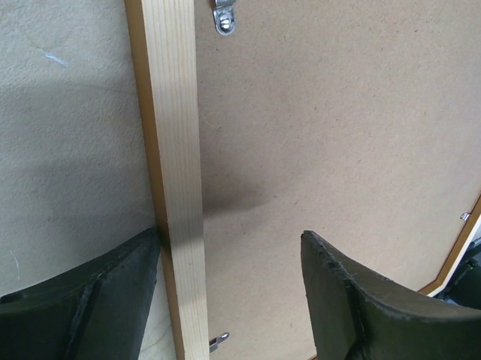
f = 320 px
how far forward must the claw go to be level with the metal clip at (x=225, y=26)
4.0 centimeters.
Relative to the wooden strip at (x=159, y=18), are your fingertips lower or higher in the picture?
Lower.
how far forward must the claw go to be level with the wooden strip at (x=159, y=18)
2.2 centimeters.
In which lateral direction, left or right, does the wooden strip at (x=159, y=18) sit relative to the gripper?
Left.
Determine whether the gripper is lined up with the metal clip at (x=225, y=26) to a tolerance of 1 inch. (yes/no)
No.
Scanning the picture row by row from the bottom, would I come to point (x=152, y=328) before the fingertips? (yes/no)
Yes.
